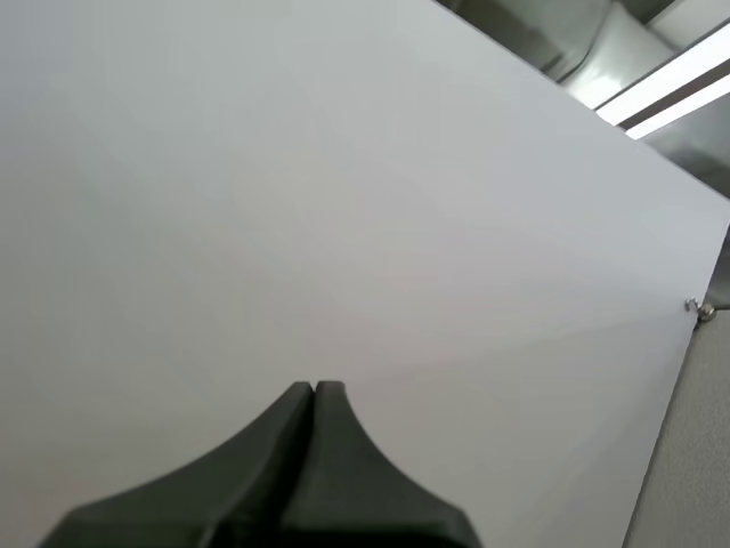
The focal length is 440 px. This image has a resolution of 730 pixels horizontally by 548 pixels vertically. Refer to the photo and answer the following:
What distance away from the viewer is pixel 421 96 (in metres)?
0.486

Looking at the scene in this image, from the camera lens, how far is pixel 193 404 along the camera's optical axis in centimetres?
40.2

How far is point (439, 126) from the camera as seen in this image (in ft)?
1.603

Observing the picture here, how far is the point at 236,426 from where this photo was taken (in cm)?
40.7

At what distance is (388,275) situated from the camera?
0.460 meters

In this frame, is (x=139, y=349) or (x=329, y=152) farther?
(x=329, y=152)

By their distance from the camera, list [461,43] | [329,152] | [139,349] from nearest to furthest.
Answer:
[139,349] < [329,152] < [461,43]

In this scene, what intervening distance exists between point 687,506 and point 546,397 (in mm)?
169

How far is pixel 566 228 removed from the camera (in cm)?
51.3

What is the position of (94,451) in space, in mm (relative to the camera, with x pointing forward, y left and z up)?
(379, 237, -150)

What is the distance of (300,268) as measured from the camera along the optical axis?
440mm

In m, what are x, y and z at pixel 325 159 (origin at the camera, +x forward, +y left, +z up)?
(0.459, 0.044, 0.124)

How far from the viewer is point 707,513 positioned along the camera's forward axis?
429 mm

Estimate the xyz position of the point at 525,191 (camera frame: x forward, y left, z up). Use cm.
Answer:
(50.6, -18.1, 10.0)

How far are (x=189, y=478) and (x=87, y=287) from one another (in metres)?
0.404

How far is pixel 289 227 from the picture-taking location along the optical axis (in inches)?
17.45

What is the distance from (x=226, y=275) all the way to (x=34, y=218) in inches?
6.86

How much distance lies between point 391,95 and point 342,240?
6.69 inches

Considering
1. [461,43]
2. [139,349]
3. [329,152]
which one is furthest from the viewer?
[461,43]

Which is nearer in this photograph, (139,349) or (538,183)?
(139,349)

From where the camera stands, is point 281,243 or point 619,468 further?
point 619,468

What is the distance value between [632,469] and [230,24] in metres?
0.650

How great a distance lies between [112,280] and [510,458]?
0.432 m
